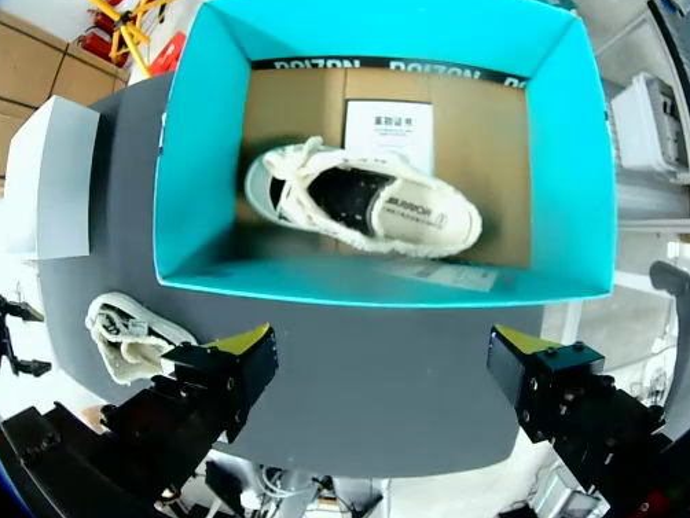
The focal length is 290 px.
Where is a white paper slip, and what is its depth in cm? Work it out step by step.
Location: (378, 127)
Endpoints: (345, 133), (431, 138)
Span in pixels = √((431 - 345)² + (138 - 133)²) = 86 px
True span ≈ 10.7 cm
Distance from the camera = focal length · true span / span in pixels = 290 · 10.7 / 86 = 36.1 cm
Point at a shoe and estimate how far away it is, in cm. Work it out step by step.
Location: (378, 205)
Endpoints: (352, 246), (375, 157)
Span in pixels = √((375 - 352)² + (246 - 157)²) = 92 px
True span ≈ 8.3 cm
Distance from the camera = focal length · true span / span in pixels = 290 · 8.3 / 92 = 26.2 cm
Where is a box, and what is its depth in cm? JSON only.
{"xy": [253, 30], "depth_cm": 25.2}
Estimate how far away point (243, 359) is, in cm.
7.6
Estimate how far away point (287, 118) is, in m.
0.341
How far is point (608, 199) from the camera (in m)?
0.203
